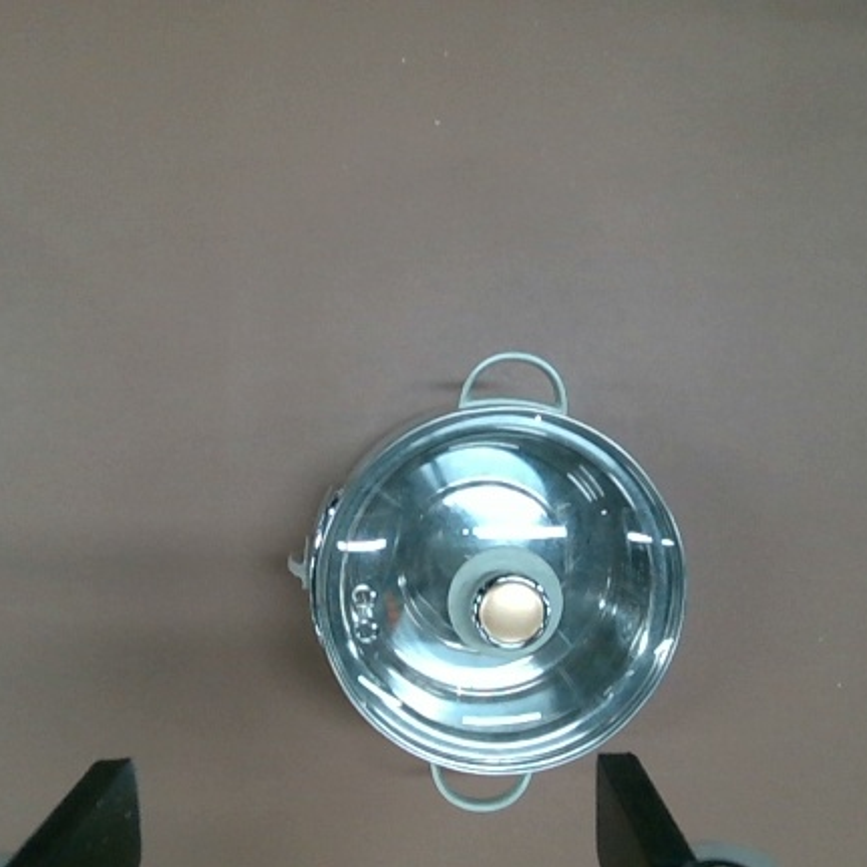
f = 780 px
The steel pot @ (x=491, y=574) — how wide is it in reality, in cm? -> I'd estimate 24.0 cm.
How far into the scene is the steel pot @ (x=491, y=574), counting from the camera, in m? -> Roughly 0.461 m from the viewpoint.
